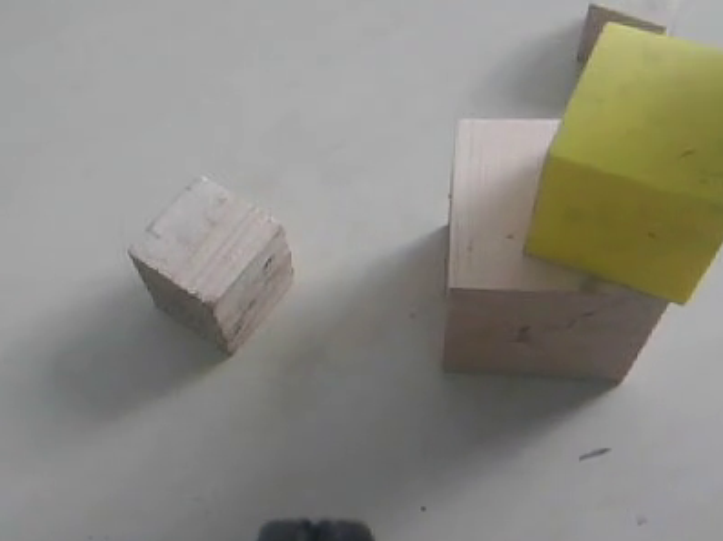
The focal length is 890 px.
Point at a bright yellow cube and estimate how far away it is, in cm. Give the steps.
Pixel: (654, 153)
Edge pixels: (612, 281), (691, 45)
Span in pixels = sqrt((691 - 612)**2 + (281 - 45)**2) = 249 px
Physical span ~ 8.1 cm
Distance = focal length * physical span / span in pixels = 890 * 8.1 / 249 = 29.0 cm
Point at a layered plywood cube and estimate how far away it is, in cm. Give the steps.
Pixel: (213, 261)
Edge pixels: (158, 217), (271, 306)
Span in pixels = sqrt((271 - 158)**2 + (306 - 217)**2) = 144 px
Physical span ~ 6.5 cm
Distance = focal length * physical span / span in pixels = 890 * 6.5 / 144 = 40.2 cm
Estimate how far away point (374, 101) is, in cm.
47.3
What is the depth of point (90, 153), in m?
0.48
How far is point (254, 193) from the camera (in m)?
0.46
